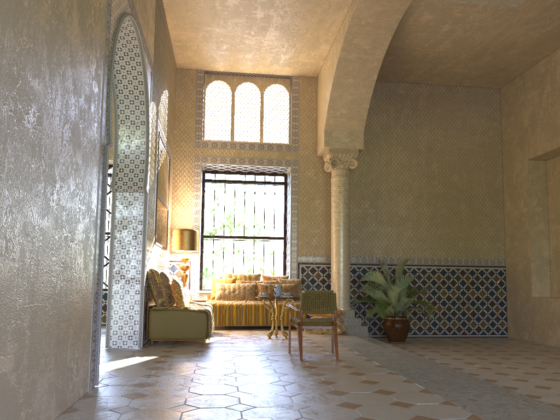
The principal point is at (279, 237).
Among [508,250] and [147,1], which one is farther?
[508,250]

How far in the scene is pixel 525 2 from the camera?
11426mm

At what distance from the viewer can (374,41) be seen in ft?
40.6

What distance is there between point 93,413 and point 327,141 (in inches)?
437

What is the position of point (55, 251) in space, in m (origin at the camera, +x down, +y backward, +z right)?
(0.14, -4.56, -2.11)

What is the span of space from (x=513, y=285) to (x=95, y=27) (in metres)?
14.3

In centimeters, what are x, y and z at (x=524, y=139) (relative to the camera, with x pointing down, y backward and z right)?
(-304, -1511, 762)

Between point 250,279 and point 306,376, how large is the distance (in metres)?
7.80

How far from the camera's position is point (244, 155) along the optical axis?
15214 mm

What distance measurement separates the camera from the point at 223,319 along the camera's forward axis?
526 inches

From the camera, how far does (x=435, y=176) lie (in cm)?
1591

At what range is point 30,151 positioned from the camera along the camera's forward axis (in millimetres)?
3926

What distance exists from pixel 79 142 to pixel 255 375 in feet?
12.8

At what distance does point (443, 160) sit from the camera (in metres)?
16.0

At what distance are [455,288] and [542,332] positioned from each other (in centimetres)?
275

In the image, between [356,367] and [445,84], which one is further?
[445,84]

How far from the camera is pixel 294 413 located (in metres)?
4.99

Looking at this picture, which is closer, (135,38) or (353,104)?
(135,38)

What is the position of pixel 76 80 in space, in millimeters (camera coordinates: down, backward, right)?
(-1650, -5091, -2136)

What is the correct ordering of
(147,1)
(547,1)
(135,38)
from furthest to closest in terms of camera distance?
(547,1) → (147,1) → (135,38)

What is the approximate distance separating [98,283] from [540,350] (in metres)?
11.5

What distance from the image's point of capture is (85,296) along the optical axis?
18.4ft

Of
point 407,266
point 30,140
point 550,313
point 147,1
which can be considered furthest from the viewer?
point 407,266
